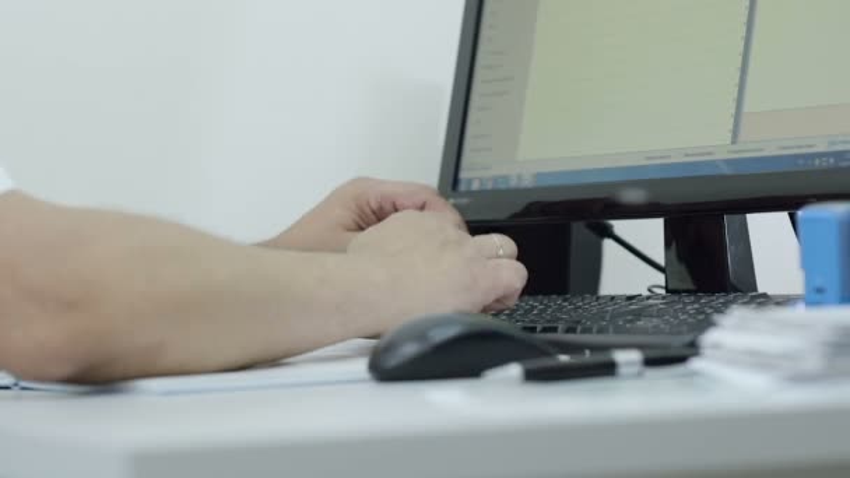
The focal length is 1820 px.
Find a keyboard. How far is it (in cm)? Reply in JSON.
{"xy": [629, 313], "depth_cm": 144.2}
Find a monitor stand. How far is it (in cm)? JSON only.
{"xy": [709, 255], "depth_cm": 171.8}
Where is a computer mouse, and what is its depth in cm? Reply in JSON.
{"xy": [450, 348], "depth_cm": 120.9}
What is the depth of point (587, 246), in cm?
207.5
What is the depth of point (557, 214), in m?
1.756
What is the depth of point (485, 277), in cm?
152.5
